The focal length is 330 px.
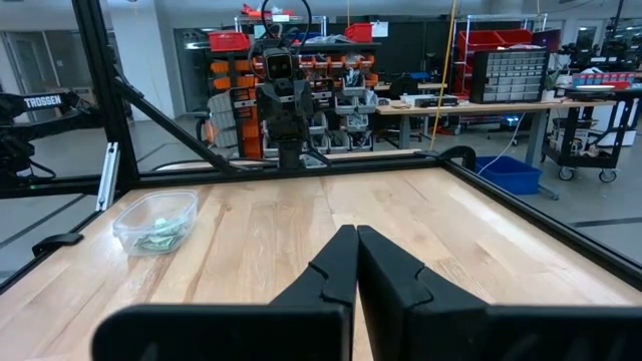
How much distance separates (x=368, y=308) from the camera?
0.275 feet

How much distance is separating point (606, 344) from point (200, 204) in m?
0.63

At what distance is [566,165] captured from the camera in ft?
9.36

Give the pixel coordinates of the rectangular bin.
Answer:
(155, 221)

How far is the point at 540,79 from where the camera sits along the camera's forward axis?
91.58 inches

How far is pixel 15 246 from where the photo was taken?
213.3 centimetres

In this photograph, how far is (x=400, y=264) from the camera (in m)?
0.07

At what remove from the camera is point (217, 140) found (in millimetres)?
2368

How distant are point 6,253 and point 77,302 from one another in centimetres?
245.2

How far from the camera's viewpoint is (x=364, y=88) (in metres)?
2.17

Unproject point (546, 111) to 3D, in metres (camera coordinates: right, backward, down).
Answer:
(1.788, -2.573, -0.560)

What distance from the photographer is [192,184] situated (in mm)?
706

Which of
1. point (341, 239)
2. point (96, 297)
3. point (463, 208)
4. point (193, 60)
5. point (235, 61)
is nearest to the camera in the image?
point (341, 239)

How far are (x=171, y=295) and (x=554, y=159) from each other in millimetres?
3406

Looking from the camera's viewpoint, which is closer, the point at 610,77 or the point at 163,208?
the point at 163,208

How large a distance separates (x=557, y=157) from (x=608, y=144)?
17.41 inches

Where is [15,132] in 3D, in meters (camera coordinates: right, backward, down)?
(-0.619, -0.650, -0.099)

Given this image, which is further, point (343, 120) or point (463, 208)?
point (343, 120)
